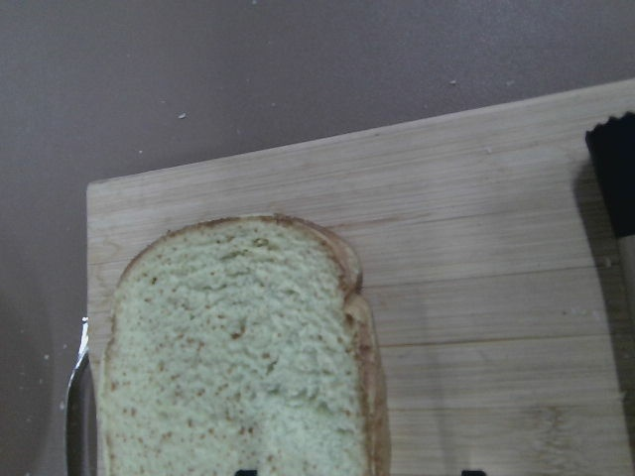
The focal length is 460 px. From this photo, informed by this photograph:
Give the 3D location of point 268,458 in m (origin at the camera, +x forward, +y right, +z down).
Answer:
(0.161, -0.018, 0.078)

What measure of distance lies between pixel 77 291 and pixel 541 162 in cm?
22.6

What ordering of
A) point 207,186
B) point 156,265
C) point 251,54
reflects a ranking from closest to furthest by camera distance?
1. point 156,265
2. point 207,186
3. point 251,54

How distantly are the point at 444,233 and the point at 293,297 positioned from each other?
6.3 centimetres

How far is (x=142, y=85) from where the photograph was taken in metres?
0.246

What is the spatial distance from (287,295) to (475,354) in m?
0.072

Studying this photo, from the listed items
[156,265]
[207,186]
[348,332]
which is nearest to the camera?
[348,332]

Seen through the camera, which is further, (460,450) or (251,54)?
(251,54)

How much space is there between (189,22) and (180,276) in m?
0.144

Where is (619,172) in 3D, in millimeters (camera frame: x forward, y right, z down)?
(148, 97, -21)

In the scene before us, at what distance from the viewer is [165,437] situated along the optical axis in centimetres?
17.4

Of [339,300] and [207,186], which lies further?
[207,186]

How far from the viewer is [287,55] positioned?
0.223 m

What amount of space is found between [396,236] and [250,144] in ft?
0.287

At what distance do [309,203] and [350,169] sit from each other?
0.023 metres

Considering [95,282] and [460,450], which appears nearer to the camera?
[460,450]

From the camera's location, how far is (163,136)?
23.8 cm

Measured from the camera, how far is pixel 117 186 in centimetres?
22.0

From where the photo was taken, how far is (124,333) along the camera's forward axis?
186 mm

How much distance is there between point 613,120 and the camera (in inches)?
5.86

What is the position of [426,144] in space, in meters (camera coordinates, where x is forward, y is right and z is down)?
(0.183, 0.043, -0.037)

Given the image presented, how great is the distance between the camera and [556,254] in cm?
16.5

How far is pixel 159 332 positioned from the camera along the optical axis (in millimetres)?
181
